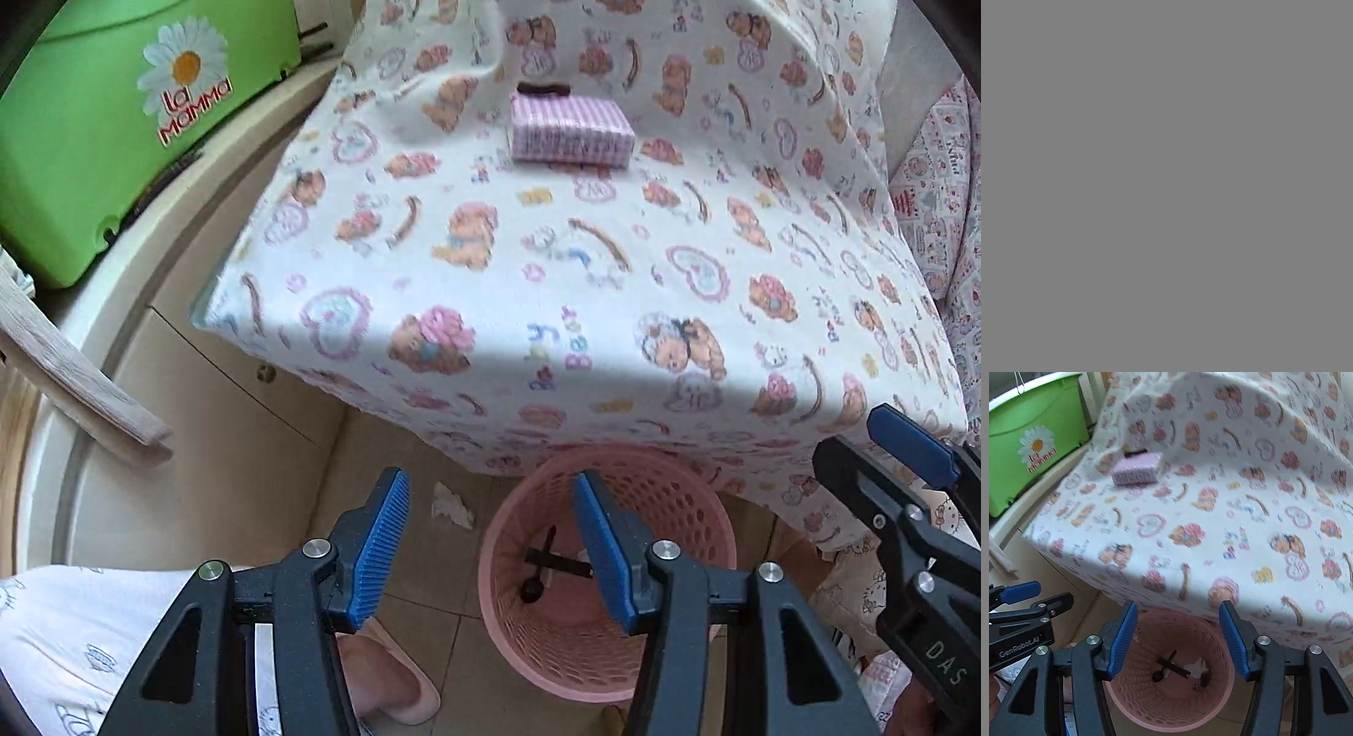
Question: Please tell me the depth of the pale scrap at pixel (1196,668) as seen from the camera.
Answer: 43.8 centimetres

Question: Is pixel (1127,698) nearer to the camera than pixel (1307,436), or the other way round?
Answer: Pixel (1307,436)

Question: What's the distance from my viewpoint to pixel (1200,434)?
Answer: 23.1 centimetres

Question: is pixel (1217,466) behind pixel (1201,594) depth-wise
Answer: Yes

Question: Work out how far the pale scrap at pixel (1196,668) is from pixel (1200,434).
Answer: 54.0 centimetres

Question: For pixel (1215,661) and pixel (1264,472), which is farther from the camera?
Answer: Pixel (1215,661)

Question: Estimate the true distance between pixel (1264,472) and pixel (1217,466).
Answer: 7.1 centimetres

